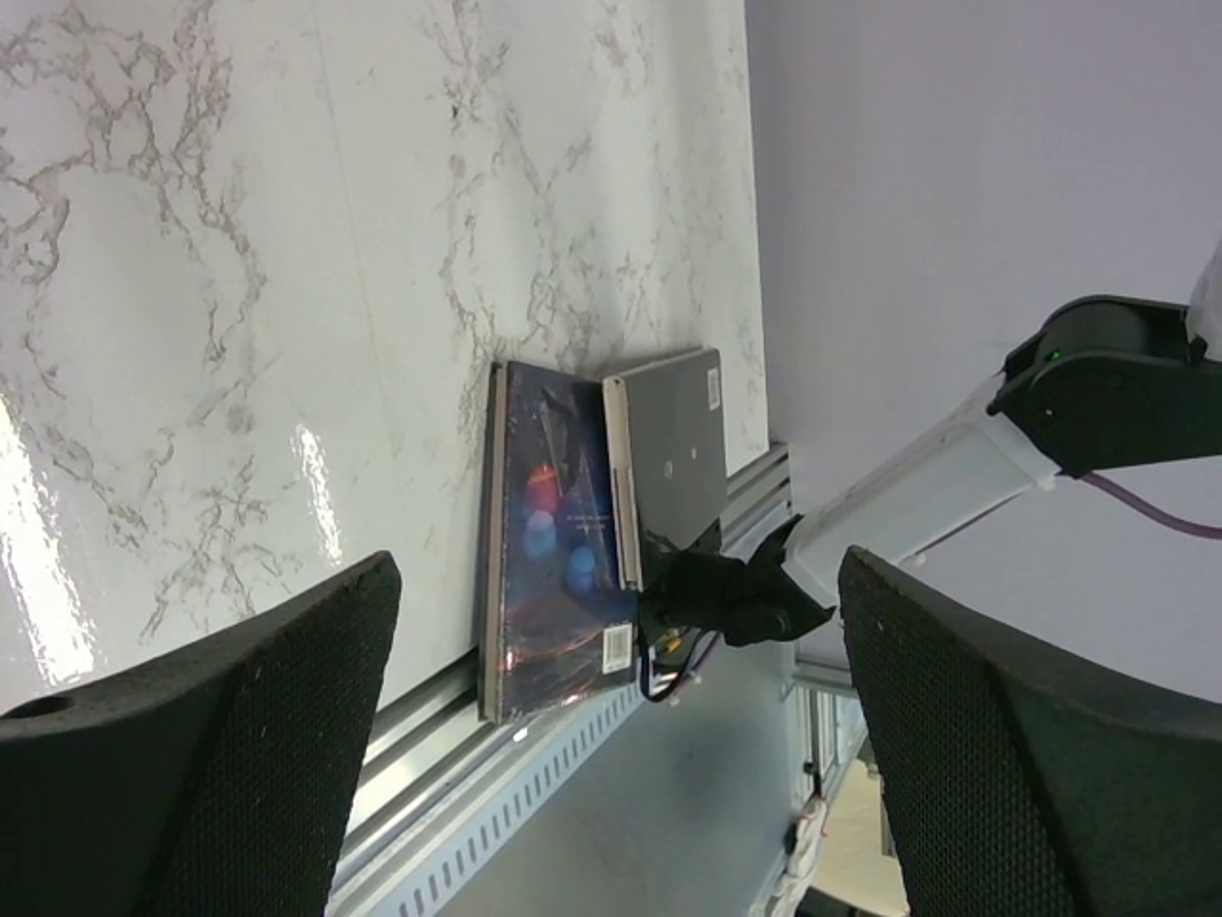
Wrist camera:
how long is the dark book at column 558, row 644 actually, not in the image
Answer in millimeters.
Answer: 214 mm, roughly.
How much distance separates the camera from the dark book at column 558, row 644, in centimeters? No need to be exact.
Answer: Its depth is about 48 cm.
